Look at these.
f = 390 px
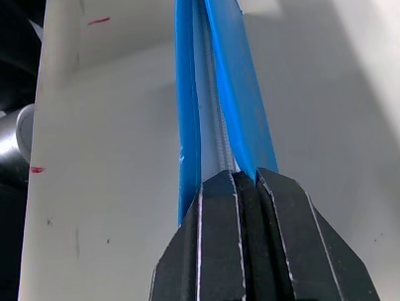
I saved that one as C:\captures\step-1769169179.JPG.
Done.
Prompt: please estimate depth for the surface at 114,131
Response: About 21.3 cm

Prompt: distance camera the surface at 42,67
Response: About 25.6 cm

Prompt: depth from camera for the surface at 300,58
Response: About 19.6 cm

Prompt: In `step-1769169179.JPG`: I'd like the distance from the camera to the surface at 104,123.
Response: About 21.8 cm

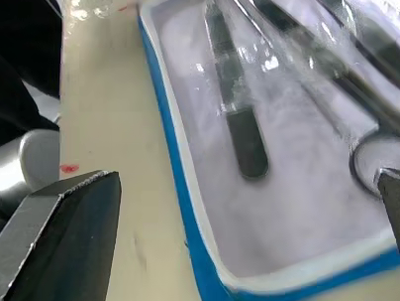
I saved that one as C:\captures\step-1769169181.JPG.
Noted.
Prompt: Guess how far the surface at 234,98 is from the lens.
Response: About 15.7 cm

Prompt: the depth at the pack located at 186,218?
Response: About 13.3 cm

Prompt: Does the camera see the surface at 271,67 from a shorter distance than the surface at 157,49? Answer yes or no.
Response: Yes

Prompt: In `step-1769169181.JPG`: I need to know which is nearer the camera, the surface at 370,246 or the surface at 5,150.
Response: The surface at 370,246

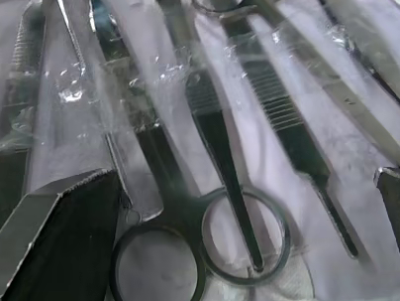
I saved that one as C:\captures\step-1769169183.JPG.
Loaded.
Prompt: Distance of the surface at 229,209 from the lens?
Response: About 10.0 cm

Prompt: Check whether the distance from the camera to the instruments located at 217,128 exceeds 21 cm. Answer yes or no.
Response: No

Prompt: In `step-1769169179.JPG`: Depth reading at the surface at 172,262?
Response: About 6.4 cm

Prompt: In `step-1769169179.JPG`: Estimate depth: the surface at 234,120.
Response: About 9.9 cm

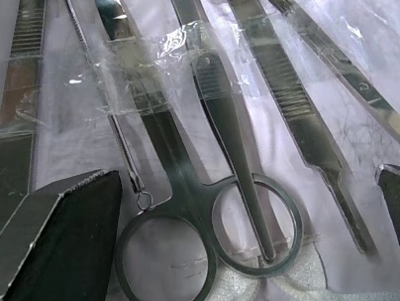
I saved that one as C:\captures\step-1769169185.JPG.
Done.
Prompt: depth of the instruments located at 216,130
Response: About 11.1 cm

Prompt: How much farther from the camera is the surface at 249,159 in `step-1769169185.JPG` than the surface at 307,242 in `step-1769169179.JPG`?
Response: 4.3 cm

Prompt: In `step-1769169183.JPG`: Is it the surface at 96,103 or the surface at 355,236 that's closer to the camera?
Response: The surface at 355,236

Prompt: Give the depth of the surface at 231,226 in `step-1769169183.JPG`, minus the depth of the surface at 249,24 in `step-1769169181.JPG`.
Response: -8.3 cm

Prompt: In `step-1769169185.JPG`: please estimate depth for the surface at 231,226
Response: About 10.0 cm

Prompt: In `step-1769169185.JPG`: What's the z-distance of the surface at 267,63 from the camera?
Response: About 12.2 cm

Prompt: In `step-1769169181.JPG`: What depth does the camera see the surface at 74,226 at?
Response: About 7.2 cm

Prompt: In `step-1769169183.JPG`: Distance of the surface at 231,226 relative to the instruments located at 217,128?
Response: About 3.0 cm

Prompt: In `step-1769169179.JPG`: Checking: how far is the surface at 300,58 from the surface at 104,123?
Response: About 11.0 cm

